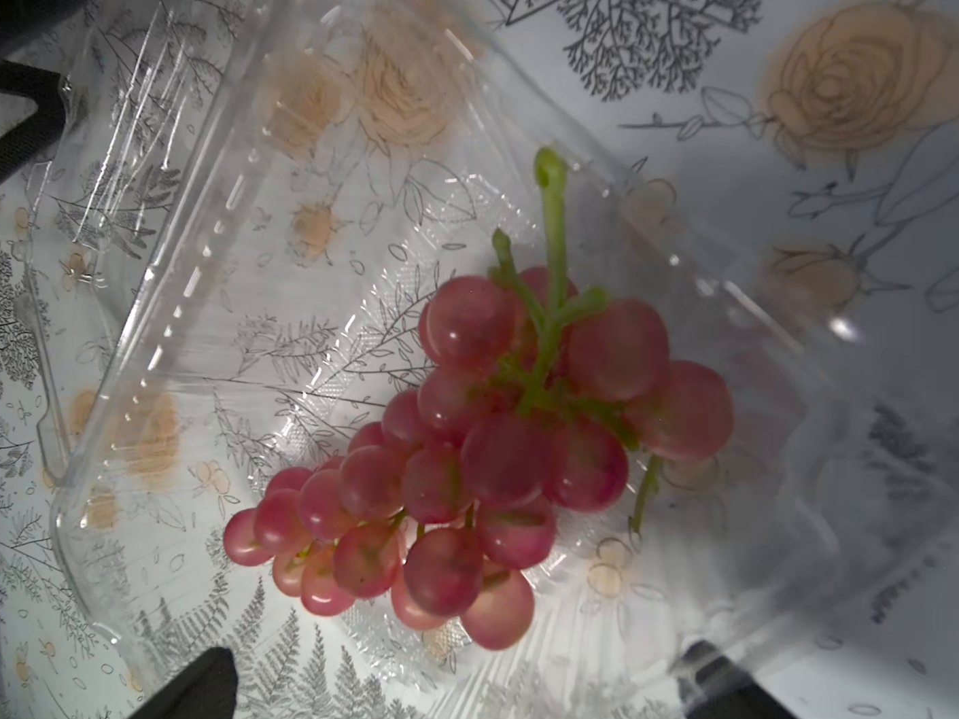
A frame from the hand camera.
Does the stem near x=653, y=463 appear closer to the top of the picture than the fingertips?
Yes.

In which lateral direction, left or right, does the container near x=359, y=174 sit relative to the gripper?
It's left for the container near x=359, y=174.

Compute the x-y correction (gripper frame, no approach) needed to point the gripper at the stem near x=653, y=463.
To line the gripper up with the stem near x=653, y=463 in its own frame, it should move 2.0 inches to the right and 0.9 inches up.

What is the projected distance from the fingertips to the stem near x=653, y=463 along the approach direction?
1.6 inches ahead.

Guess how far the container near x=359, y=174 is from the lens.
5.8 inches or so.

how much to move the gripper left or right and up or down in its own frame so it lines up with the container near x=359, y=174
Shift 1.2 inches to the left and 3.4 inches up.

